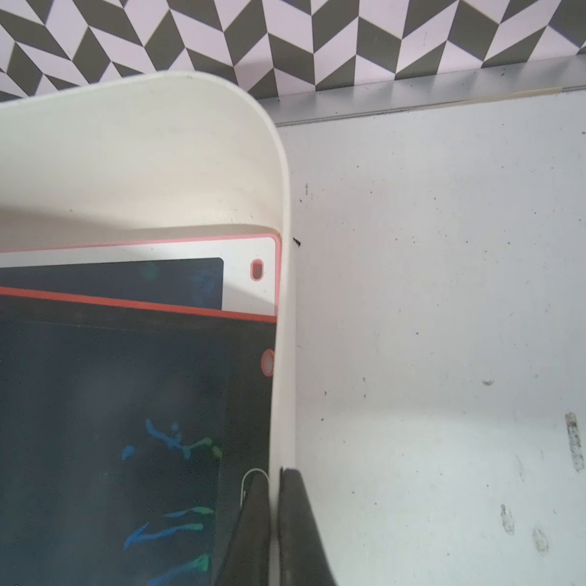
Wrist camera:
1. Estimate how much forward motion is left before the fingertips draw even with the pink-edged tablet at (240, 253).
9.6 cm
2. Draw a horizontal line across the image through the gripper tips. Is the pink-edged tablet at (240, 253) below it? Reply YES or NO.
NO
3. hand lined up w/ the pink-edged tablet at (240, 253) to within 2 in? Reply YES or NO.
YES
